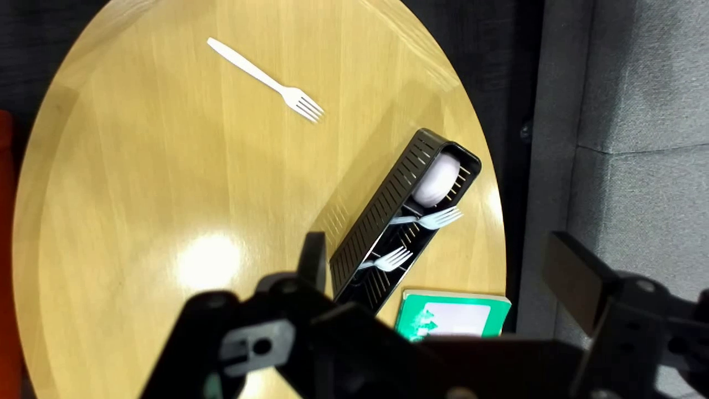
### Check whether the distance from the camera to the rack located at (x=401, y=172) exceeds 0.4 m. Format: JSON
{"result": true}

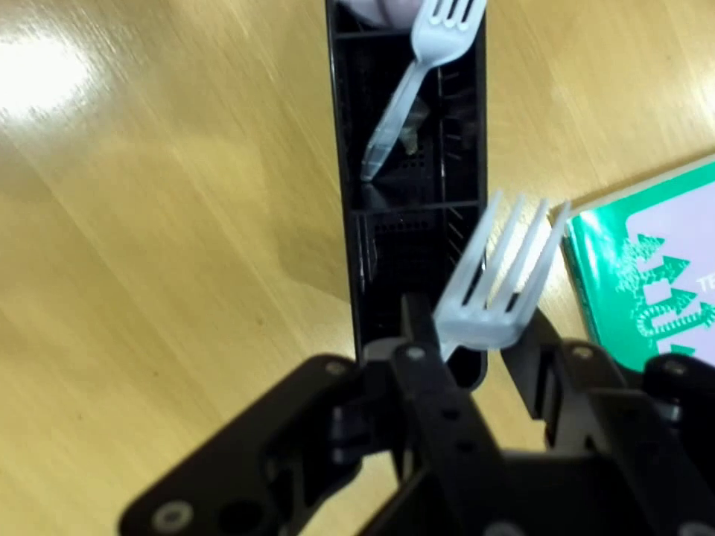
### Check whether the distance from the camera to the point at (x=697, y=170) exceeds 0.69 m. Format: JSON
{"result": false}

